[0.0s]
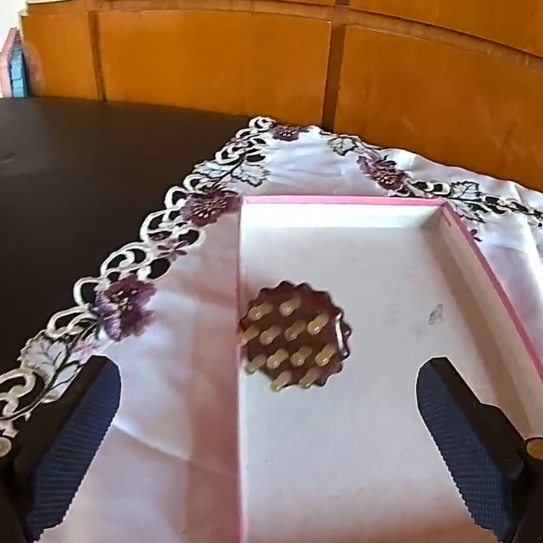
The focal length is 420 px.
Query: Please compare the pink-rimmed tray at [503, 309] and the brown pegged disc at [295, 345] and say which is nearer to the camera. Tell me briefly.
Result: The brown pegged disc, I think.
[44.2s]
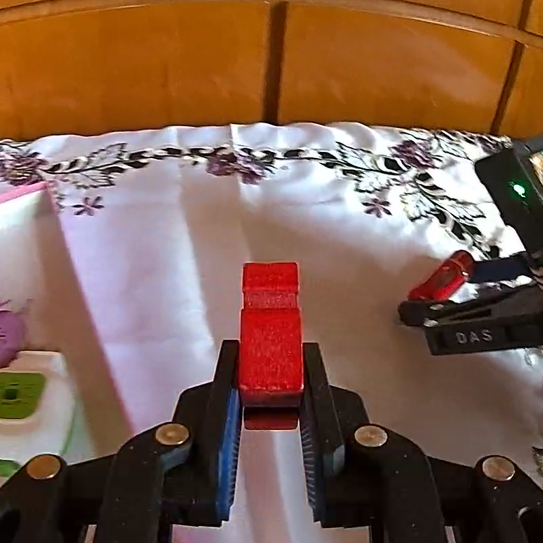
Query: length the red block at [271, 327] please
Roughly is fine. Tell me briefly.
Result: Estimated 46 mm.
